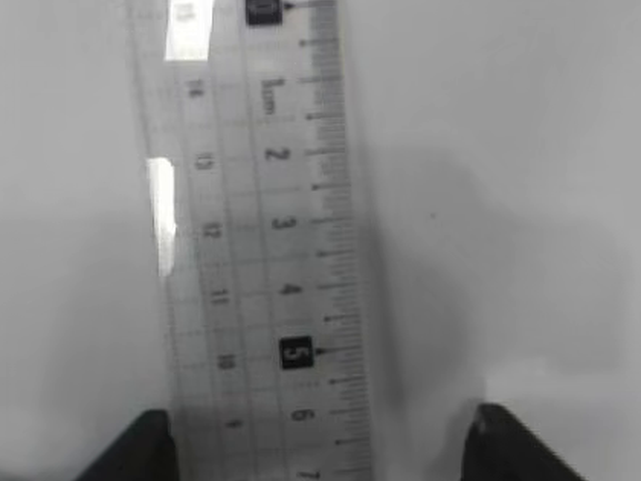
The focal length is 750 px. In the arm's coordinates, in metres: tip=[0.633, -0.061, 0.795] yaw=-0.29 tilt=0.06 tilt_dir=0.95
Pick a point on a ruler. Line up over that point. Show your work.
Ruler: pixel (234, 48)
Going straight down, the gripper lands at: (316, 418)
Error right in the picture ~ -0.011 m
Error up in the picture ~ 0.058 m
Picture right, in the arm's axes = (cos(yaw), sin(yaw)) = (cos(-0.29), sin(-0.29)) = (0.958, -0.286)
Picture up, in the arm's axes = (-sin(yaw), cos(yaw)) = (0.286, 0.958)
Move = error right * picture right + error up * picture up = -0.011 * (0.958, -0.286) + 0.058 * (0.286, 0.958) = (0.006, 0.059) m
Goal = tip + move = (0.633, -0.061) + (0.006, 0.059) = (0.639, -0.002) m
Length of the move = sqrt(0.006**2 + 0.059**2) = 0.059 m
Lined up before the move (within 0.02 m)? 0.059 >= 0.02, so no
